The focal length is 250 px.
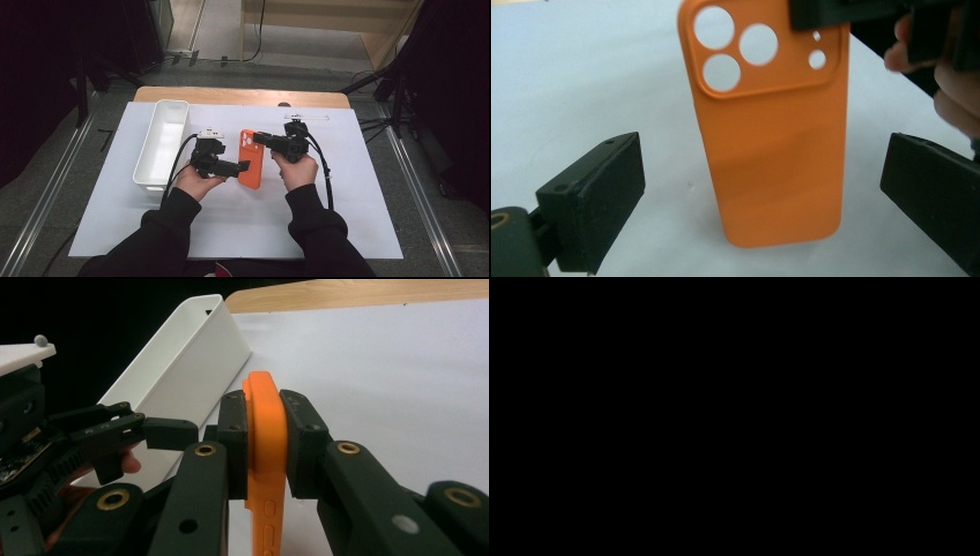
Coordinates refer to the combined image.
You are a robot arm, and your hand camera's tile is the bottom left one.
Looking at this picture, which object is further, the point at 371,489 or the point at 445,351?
the point at 445,351

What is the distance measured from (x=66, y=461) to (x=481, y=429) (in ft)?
0.936

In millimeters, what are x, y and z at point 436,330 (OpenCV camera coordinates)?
(190, -86, 246)

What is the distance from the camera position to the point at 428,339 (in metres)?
0.245

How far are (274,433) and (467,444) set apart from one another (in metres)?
0.186

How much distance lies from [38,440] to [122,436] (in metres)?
0.047

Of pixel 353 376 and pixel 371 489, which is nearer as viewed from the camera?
pixel 371 489

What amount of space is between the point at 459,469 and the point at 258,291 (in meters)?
0.481

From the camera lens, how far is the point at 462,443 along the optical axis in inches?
7.28

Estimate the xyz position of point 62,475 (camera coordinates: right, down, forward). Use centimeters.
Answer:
(-11.0, 3.6, 15.1)

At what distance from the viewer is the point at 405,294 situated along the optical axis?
1.047ft

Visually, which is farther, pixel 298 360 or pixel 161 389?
pixel 298 360

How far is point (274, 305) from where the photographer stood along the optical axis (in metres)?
0.464

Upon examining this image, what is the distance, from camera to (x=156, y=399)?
0.929 ft

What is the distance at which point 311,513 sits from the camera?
0.213 meters

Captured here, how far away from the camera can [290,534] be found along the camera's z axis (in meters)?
0.213

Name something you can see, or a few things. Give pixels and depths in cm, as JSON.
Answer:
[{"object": "case", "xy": [266, 435], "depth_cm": 8.0}]

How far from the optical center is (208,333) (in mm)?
307
